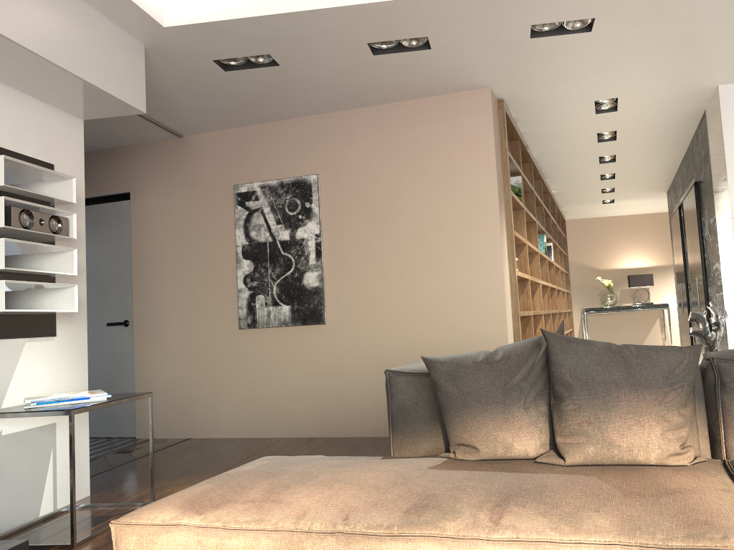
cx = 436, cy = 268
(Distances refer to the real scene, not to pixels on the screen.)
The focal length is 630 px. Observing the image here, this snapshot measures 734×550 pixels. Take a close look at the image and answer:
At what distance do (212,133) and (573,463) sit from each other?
14.7ft

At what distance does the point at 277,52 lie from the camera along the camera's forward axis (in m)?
3.80

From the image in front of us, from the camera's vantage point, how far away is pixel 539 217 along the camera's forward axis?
750 cm

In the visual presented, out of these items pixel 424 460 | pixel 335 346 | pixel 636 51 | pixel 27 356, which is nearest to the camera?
pixel 424 460

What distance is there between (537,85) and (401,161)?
1149 millimetres

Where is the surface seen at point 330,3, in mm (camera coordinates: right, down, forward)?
(-554, -1386, 3297)

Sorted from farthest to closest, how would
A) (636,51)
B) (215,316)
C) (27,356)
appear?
(215,316) > (636,51) > (27,356)

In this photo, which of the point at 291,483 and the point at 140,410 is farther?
the point at 140,410

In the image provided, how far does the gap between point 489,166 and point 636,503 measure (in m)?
3.39

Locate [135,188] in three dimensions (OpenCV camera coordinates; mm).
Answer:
(-2574, -686, 5402)

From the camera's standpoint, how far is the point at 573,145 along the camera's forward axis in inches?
249

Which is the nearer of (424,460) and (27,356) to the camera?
(424,460)

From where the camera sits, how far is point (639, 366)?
180cm

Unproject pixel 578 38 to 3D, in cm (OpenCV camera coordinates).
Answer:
(87, -141, 385)

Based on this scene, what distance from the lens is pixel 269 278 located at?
496 centimetres

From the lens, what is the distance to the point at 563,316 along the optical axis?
30.1 ft

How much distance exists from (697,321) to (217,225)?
3.89m

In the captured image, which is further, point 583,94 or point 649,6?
point 583,94

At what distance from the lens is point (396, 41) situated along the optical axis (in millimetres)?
3800

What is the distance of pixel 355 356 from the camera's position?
4.76 m

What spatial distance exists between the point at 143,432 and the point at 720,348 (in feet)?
16.6

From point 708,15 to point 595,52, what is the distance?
27.6 inches

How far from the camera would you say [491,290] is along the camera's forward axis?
450 centimetres
